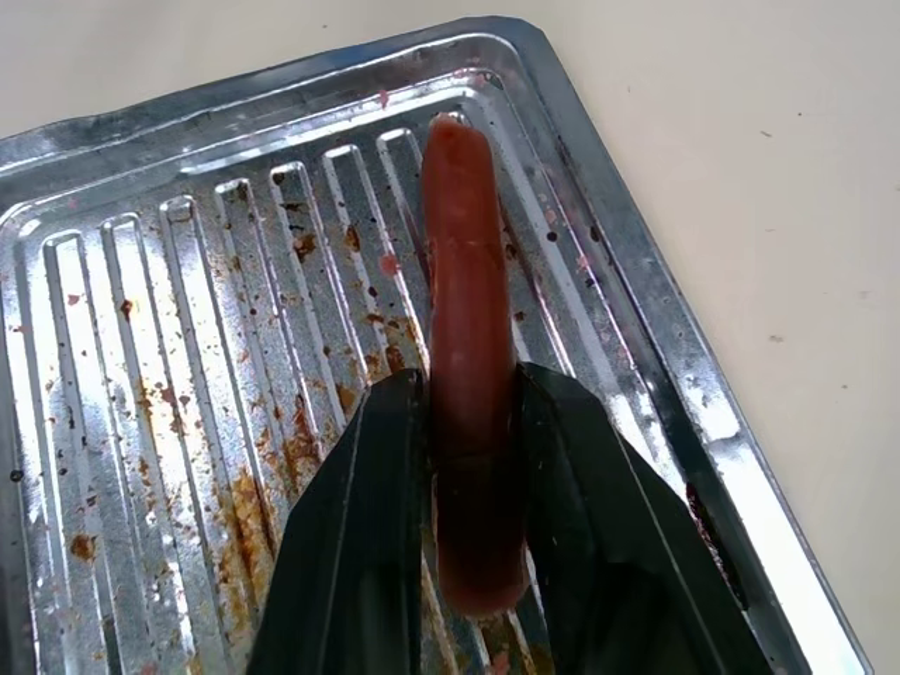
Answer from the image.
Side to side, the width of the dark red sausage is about 0.6 inches.
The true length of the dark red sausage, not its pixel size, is 3.6 inches.
